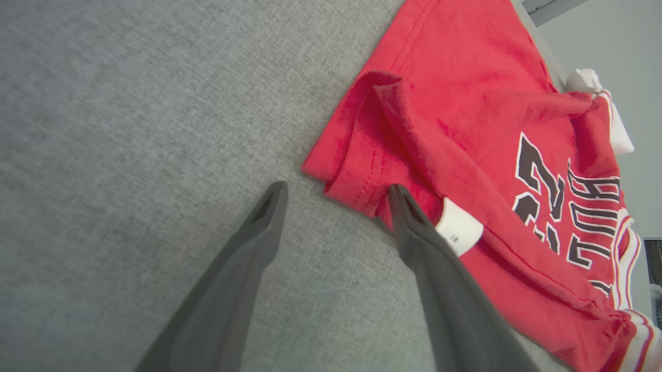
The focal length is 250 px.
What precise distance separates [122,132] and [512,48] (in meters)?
0.265

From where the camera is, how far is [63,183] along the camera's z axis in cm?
7.5

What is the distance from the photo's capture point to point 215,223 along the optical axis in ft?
0.305

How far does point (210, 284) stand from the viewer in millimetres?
62

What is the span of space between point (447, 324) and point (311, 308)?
0.063 m

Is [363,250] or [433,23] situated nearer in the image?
[363,250]

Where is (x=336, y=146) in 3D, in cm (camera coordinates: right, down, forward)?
(0.3, -1.4, 11.1)

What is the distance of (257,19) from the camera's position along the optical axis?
0.345 feet

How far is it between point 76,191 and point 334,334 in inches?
4.41

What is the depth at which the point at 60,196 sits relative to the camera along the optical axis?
0.075 meters

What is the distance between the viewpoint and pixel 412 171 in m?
0.122

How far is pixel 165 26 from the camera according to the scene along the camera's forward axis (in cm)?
9.0

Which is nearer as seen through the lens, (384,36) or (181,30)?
(181,30)

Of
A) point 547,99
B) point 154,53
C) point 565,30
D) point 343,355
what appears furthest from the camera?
point 565,30

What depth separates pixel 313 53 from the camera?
11.5 centimetres

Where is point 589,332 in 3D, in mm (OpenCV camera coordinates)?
(220, 133, 198)

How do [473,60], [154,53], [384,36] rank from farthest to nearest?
[473,60] > [384,36] > [154,53]

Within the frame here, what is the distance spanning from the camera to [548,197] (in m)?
0.193

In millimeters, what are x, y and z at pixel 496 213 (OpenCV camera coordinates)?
(88, 19, 133)

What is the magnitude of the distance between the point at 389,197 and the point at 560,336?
0.199 metres

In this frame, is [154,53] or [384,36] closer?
[154,53]

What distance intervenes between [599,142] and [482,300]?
0.289m

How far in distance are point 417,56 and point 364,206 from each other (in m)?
0.094
